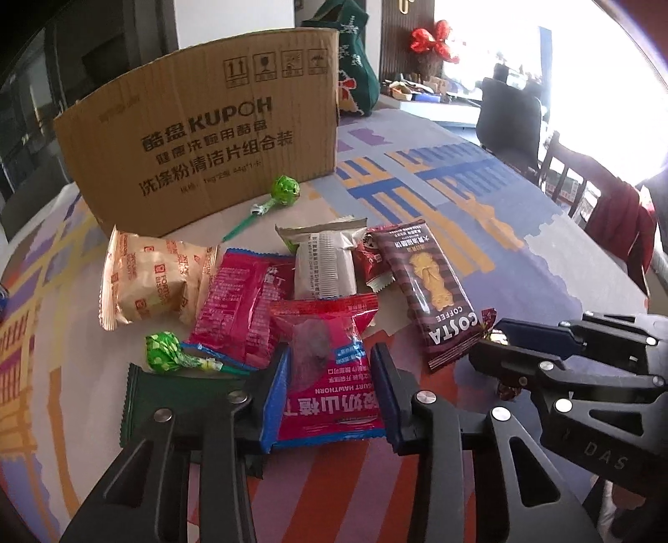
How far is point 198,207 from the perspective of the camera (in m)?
0.196

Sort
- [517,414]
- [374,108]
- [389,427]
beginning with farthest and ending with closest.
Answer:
[374,108] > [517,414] > [389,427]

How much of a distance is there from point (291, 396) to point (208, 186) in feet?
0.582

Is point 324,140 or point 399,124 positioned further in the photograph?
point 399,124

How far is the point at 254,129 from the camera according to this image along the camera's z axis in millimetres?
168

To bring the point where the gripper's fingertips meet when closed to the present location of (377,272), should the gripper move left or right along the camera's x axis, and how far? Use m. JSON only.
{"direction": "right", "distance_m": 0.028}

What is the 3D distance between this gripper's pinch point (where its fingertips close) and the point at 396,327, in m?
0.043

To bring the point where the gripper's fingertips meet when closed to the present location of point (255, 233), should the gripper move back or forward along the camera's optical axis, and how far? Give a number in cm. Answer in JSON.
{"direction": "forward", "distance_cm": 6.4}

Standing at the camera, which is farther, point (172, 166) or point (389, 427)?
point (172, 166)

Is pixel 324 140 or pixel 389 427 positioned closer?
pixel 389 427

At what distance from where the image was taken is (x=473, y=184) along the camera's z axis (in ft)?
0.817

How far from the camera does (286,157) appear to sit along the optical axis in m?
0.204

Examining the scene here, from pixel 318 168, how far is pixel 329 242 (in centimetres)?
13.1

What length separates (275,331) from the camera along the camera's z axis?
0.413ft

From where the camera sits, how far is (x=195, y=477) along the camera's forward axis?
0.297 ft

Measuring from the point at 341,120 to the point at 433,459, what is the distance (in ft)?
1.448

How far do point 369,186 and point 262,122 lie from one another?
118 mm

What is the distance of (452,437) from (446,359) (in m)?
0.080

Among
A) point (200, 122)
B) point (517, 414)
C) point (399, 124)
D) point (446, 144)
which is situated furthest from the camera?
point (399, 124)

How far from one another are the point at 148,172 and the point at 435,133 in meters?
0.403

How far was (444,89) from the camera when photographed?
187.2cm

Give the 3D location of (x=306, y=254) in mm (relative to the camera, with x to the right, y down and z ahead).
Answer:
(-13, -16, 136)

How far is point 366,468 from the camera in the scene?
0.099 meters

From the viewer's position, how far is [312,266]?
5.31 inches

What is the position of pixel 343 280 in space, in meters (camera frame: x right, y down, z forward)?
(0.007, -0.002, 0.134)

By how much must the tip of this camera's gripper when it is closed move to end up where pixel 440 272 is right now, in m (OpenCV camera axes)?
(0.068, -0.042, 0.018)

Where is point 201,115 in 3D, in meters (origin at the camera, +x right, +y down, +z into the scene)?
(-0.093, -0.121, 0.138)
